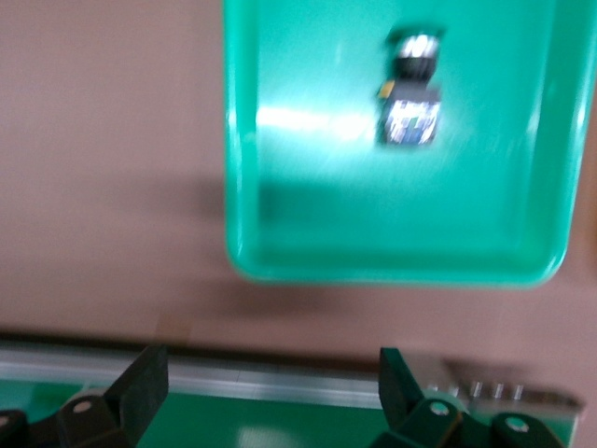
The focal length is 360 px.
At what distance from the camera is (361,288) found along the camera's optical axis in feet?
0.980

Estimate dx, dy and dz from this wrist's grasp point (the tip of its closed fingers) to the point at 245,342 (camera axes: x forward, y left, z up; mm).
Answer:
(145, 36, -40)

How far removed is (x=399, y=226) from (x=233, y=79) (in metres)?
0.166

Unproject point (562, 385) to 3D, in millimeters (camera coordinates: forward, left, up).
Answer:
(311, -228, -140)

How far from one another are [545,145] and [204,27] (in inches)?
10.58

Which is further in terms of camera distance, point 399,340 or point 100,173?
point 399,340

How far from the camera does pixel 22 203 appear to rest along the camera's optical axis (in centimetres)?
29.0

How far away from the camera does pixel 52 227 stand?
0.293 meters

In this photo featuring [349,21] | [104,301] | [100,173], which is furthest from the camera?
[104,301]

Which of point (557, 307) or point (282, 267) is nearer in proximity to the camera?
point (282, 267)

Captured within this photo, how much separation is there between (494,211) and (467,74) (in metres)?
0.108

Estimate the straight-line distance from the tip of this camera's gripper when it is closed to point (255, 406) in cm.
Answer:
10.4

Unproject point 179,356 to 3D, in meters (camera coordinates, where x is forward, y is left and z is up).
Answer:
(0.313, 0.106, -0.114)

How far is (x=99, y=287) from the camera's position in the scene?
0.992 ft

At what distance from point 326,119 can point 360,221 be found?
8.4 cm

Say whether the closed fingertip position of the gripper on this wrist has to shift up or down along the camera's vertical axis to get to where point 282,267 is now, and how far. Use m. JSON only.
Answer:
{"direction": "up", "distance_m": 0.028}

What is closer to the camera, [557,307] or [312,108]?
[312,108]

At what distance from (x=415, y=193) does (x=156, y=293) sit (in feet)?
0.748

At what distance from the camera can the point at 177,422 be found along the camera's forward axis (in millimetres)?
246

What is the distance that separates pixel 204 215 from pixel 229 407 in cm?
14.2

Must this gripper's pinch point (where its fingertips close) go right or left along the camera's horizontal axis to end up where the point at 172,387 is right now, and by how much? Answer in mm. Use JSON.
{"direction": "left", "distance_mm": 76}

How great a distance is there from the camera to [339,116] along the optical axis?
0.900ft

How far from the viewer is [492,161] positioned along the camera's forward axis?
0.279 m

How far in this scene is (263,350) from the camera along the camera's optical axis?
31.1 cm

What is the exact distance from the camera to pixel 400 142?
258mm

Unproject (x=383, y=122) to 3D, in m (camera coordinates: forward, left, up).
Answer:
(0.258, -0.059, 0.074)

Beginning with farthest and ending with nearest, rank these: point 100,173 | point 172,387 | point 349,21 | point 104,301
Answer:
point 104,301, point 100,173, point 349,21, point 172,387
